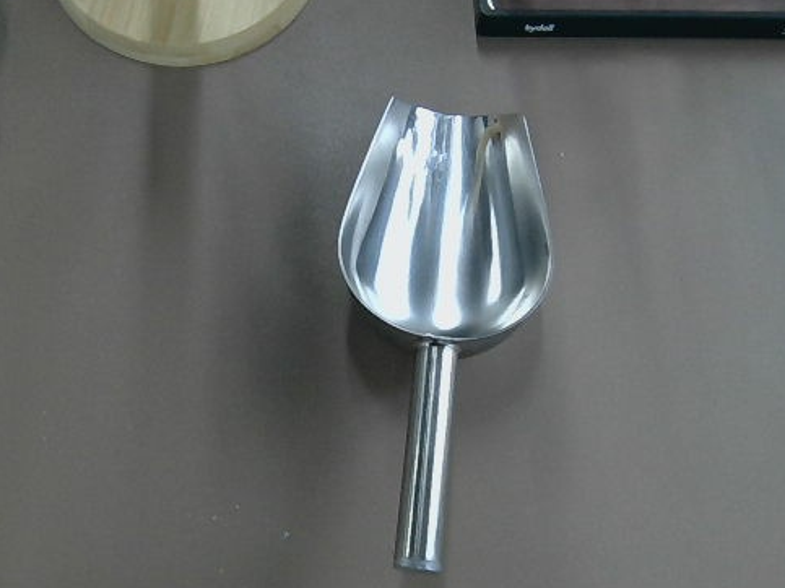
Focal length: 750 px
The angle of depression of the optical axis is 70°.
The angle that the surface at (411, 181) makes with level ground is 19°.
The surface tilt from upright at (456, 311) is 80°.
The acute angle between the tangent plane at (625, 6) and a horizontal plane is 3°.
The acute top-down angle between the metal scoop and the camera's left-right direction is 88°.
